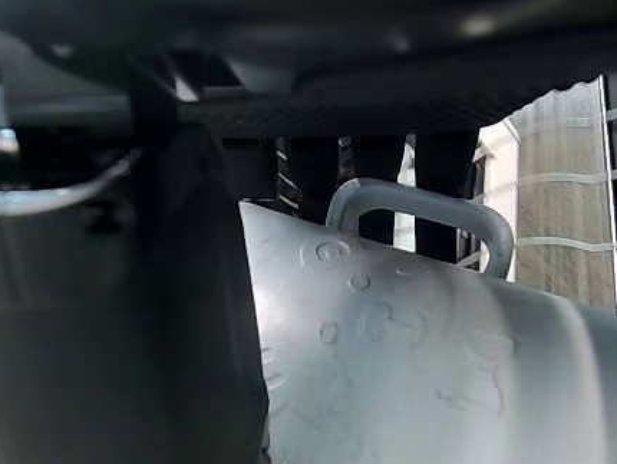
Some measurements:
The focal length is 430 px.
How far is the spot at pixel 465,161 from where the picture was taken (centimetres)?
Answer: approx. 10.4 centimetres
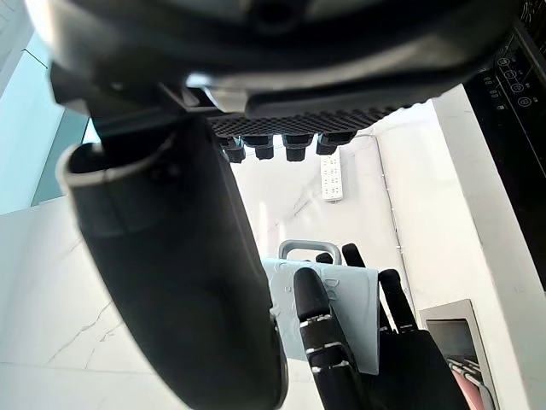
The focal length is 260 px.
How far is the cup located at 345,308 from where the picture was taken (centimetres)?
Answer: approx. 18.1 centimetres
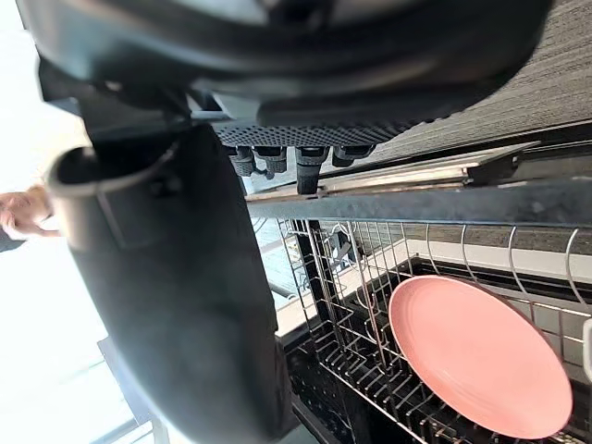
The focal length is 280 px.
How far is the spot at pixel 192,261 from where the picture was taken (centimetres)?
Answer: approx. 5.4 centimetres
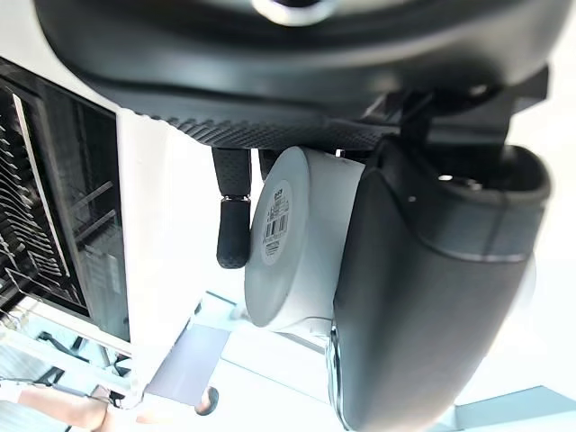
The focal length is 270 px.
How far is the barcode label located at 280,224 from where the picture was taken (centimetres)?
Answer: approx. 9.7 centimetres
